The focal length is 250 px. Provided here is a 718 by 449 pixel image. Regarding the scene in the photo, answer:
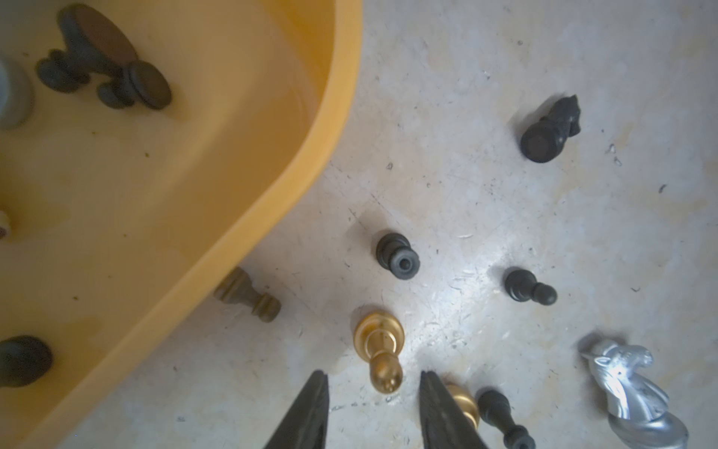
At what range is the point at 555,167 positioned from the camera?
124 millimetres

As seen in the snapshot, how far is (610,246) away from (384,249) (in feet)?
0.40

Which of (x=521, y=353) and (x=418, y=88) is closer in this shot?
(x=418, y=88)

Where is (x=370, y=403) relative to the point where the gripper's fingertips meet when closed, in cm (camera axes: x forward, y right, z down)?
(3.5, 0.2, 3.2)

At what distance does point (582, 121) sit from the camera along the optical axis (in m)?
0.12

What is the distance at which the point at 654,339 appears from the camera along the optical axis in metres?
0.14

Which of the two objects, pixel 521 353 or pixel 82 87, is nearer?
pixel 82 87

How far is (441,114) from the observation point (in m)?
0.12

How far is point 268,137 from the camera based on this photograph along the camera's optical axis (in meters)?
0.11

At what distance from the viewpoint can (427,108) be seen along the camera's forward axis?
0.380ft

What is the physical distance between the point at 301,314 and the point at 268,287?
20 millimetres

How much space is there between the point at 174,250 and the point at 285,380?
0.08 meters

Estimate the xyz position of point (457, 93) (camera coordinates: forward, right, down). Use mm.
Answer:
(116, 42, -61)

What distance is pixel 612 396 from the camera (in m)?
0.13

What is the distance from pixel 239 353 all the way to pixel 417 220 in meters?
0.11

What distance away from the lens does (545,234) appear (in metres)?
0.13

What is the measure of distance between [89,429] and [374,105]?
199 millimetres

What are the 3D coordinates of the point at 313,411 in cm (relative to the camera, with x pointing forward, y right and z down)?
(7.1, -1.5, 4.7)

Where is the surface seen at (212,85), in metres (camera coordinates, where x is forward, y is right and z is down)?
(0.105, -0.064, -0.059)

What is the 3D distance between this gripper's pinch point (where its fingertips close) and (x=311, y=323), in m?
0.04

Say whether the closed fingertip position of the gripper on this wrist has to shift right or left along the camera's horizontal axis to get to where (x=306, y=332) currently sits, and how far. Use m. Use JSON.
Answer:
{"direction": "left", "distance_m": 0.029}

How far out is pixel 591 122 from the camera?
0.404 feet

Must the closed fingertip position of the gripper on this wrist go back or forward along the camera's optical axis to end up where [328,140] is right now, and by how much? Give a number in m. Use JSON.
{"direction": "back", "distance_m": 0.043}

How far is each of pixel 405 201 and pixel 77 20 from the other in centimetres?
13.1

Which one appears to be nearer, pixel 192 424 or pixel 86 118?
pixel 86 118
